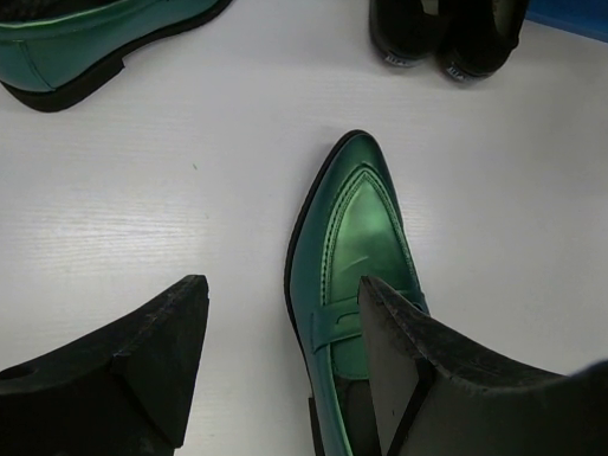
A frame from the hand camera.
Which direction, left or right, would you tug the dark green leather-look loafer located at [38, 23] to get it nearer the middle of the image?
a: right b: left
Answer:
a: right
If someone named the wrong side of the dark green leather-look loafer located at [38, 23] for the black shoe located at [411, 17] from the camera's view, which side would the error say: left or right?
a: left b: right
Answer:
a: left
